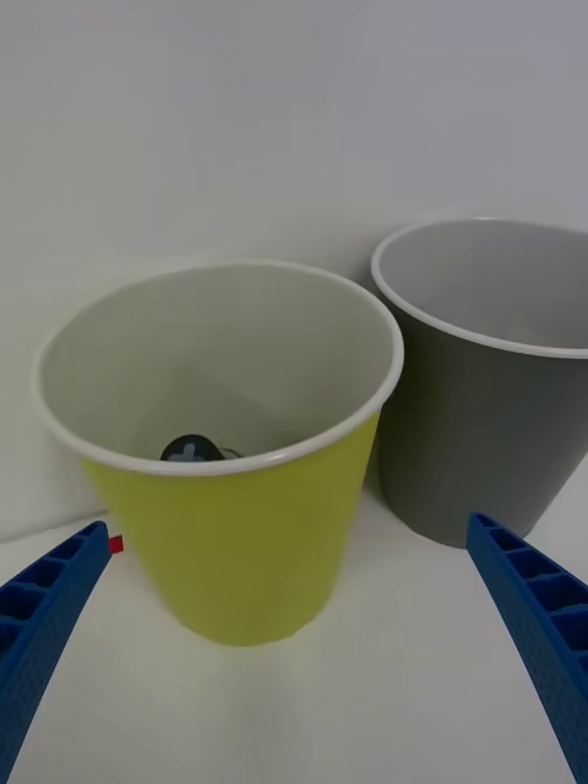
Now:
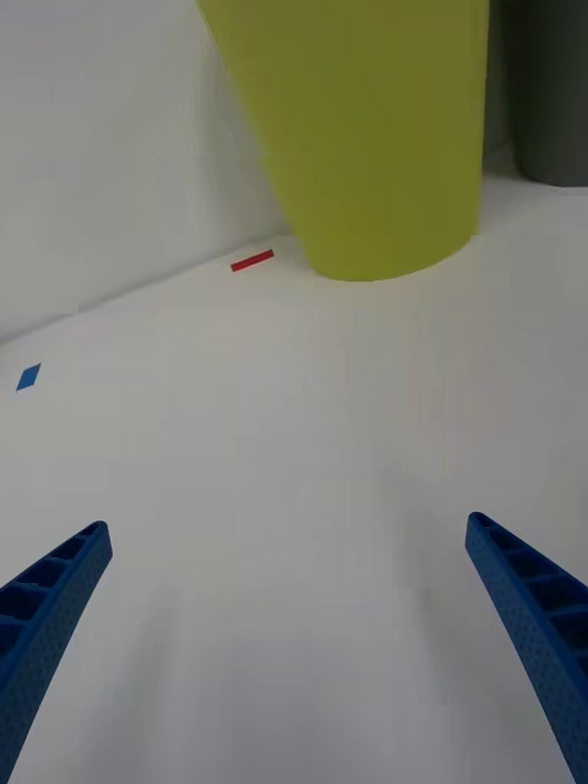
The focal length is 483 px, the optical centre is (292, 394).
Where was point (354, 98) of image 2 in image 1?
[224, 556]
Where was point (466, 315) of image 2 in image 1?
[315, 753]
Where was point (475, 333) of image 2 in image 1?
out of view
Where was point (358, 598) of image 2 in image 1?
out of view
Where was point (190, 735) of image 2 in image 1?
out of view
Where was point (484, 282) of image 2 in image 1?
[336, 689]
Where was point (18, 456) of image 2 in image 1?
out of view
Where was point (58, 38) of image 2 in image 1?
out of view
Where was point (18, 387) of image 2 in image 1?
out of view
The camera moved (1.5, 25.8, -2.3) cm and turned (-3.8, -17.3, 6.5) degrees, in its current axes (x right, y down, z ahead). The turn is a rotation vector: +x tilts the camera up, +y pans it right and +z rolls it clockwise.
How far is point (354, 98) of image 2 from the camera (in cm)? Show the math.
In image 1: (224, 556)
Lens distortion: small
Without the rotation = (224, 556) rotated by (3.8, 17.3, -6.5) degrees = (388, 520)
Disparity in y = 520 - 98 = 422 px
Pixels from centre = 520 - 394 = 126 px
Depth = (focal length * move down - pixels from centre * move ahead) / disparity = (483 * 25.8 - 126 * (-2.3)) / 422 = (12461.4 - (-289.8)) / 422 = 12751.2 / 422 = 30.2 cm
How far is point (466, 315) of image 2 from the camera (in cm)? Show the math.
In image 1: (315, 753)
Lens distortion: small
Without the rotation = (315, 753) rotated by (3.8, 17.3, -6.5) degrees = (504, 716)
Disparity in y = 716 - 315 = 401 px
Pixels from centre = 716 - 394 = 322 px
Depth = (focal length * move down - pixels from centre * move ahead) / disparity = (483 * 25.8 - 322 * (-2.3)) / 401 = (12461.4 - (-740.6)) / 401 = 13202 / 401 = 32.9 cm
